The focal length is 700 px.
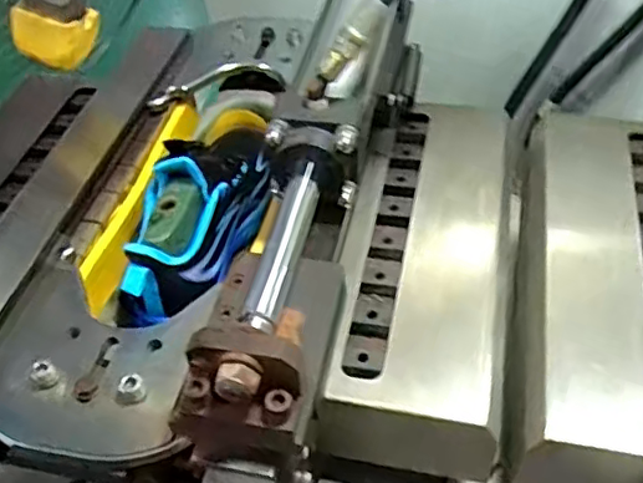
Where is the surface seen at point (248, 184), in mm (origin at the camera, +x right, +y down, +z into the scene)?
(-70, -54, 668)

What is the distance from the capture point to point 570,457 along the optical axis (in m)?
0.475

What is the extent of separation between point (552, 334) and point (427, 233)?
0.129 meters

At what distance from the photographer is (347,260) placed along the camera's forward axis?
22.23 inches

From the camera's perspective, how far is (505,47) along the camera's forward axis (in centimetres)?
79.3

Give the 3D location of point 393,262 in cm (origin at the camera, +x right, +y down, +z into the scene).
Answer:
(5.8, 1.7, 57.5)

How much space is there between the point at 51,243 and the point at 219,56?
31.7 centimetres

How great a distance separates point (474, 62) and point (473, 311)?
36.6 cm

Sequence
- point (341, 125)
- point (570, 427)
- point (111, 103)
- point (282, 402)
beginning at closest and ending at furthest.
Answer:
point (282, 402)
point (570, 427)
point (341, 125)
point (111, 103)

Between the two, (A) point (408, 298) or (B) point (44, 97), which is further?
(B) point (44, 97)

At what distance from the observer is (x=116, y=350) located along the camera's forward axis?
49.9cm

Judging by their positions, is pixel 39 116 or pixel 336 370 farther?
pixel 39 116

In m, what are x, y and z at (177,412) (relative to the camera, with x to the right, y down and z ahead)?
(-0.088, 0.105, 0.428)

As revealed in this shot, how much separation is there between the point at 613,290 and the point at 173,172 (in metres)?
0.361

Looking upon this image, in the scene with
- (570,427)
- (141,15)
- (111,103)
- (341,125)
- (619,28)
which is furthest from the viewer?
(141,15)

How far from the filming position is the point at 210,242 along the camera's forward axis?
0.596 m

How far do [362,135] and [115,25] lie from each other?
58.2cm

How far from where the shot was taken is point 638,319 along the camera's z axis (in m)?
0.519

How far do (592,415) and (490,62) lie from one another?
45.5 centimetres

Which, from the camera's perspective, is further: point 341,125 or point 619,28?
point 619,28

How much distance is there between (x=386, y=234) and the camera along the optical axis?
59.5cm

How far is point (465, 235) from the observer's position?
1.913 feet

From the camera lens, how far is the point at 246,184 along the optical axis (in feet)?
2.182
